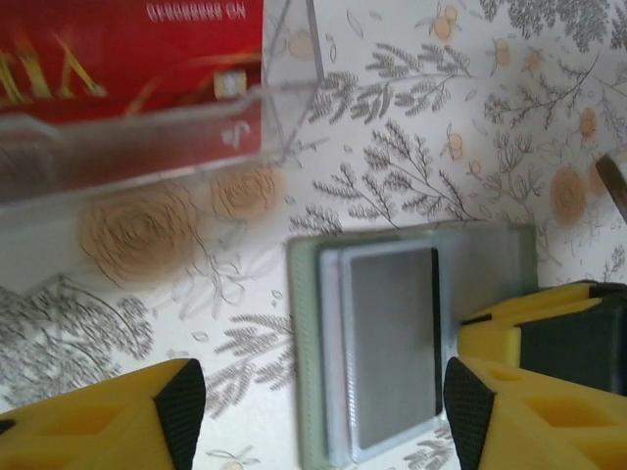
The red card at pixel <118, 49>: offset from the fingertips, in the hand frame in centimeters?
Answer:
Left: 5.5 centimeters, up: 7.3 centimeters, forward: 4.3 centimeters.
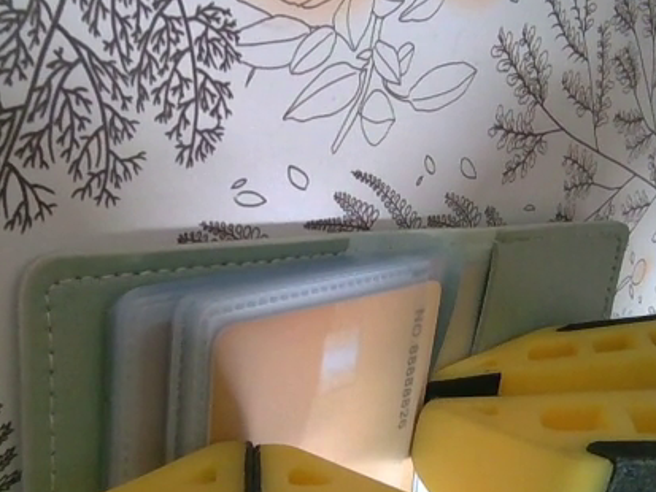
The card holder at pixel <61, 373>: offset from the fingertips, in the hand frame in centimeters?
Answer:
Left: 2.7 centimeters, up: 1.7 centimeters, forward: 0.2 centimeters.
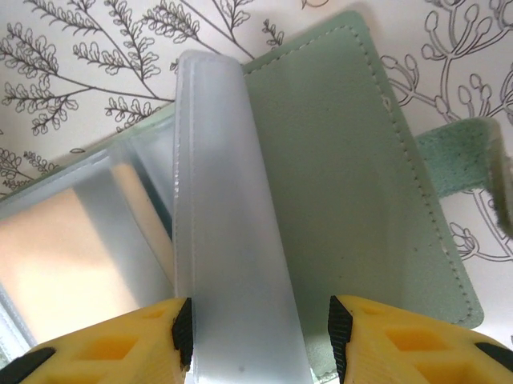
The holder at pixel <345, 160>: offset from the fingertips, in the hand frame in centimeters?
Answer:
Right: 2.6 centimeters, up: 3.9 centimeters, forward: 2.3 centimeters.
